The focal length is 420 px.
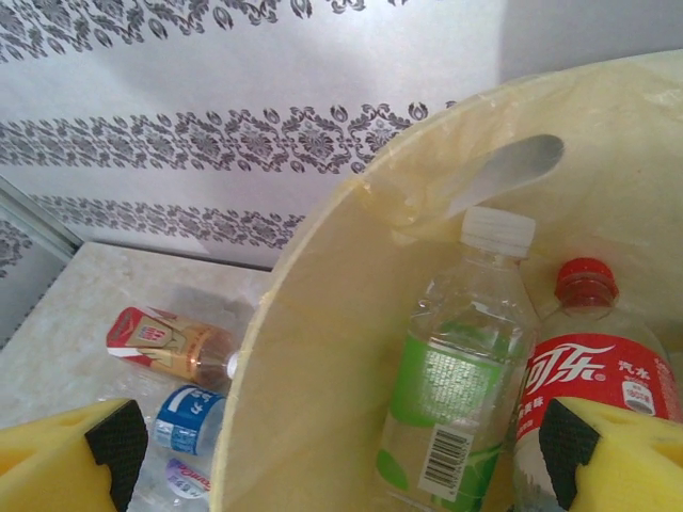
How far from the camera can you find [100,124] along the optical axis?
0.42 meters

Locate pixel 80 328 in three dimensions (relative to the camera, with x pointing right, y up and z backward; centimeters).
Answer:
(-37.4, -9.7, -59.6)

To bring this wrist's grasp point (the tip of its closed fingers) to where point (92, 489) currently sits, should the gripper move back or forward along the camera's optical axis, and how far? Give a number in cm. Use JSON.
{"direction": "back", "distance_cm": 1.8}

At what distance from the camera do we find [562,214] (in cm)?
21.8

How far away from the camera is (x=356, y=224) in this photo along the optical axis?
16.6cm

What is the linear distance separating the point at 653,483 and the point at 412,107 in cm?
26.1

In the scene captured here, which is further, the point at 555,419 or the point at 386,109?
the point at 386,109

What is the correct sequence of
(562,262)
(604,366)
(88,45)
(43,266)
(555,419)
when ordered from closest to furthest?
(555,419), (604,366), (562,262), (88,45), (43,266)

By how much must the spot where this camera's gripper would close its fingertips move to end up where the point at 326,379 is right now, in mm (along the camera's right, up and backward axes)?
(-7, -11, -71)

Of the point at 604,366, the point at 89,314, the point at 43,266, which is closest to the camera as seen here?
the point at 604,366

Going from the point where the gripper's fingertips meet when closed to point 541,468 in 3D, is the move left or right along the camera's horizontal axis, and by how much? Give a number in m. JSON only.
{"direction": "right", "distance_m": 0.074}

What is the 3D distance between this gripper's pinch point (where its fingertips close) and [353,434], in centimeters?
10.0

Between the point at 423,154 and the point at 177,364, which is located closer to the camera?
the point at 423,154

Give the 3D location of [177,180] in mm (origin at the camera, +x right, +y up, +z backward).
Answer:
(-184, 89, -468)

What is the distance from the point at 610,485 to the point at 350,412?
121 millimetres

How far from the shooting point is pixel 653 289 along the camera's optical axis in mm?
234

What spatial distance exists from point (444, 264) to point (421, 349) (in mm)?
44

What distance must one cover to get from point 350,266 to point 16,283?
0.74 m

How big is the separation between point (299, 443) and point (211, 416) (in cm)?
30.1

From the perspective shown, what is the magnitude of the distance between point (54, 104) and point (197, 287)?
266 mm

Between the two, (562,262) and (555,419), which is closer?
(555,419)

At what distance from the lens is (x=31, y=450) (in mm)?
68

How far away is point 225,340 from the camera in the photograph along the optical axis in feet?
1.50

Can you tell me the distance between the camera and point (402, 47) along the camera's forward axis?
9.85 inches

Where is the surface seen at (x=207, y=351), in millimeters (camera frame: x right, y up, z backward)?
(-141, -95, -440)

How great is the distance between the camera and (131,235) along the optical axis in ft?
2.12

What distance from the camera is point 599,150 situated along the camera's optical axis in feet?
0.61
